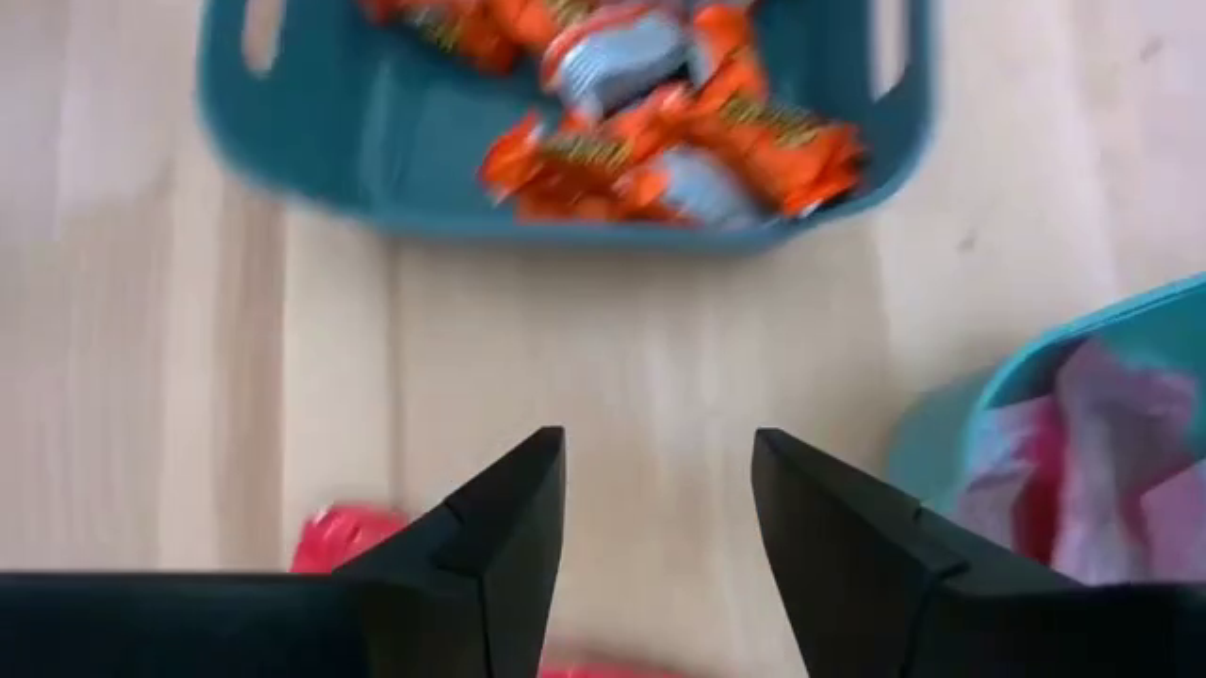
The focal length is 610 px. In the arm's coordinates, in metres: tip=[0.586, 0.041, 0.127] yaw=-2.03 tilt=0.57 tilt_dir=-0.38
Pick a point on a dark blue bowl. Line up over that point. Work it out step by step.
Dark blue bowl: at (568, 132)
Going straight down, the gripper lands at: (652, 461)
Error right in the picture ≈ -0.028 m
Error up in the picture ≈ 0.109 m
Picture right, in the arm's axes = (cos(yaw), sin(yaw)) = (cos(-2.03), sin(-2.03)) = (-0.443, -0.896)
Picture up, in the arm's axes = (-sin(yaw), cos(yaw)) = (0.896, -0.443)
Move = error right · picture right + error up · picture up = -0.028 · (-0.443, -0.896) + 0.109 · (0.896, -0.443) = (0.110, -0.023) m
Target = tip + move = (0.586, 0.041) + (0.110, -0.023) = (0.696, 0.018) m
Length of the move = √(0.110² + (-0.023)²) = 0.112 m
Lined up before moving (within 0.02 m)? 0.112 ≥ 0.02, so no
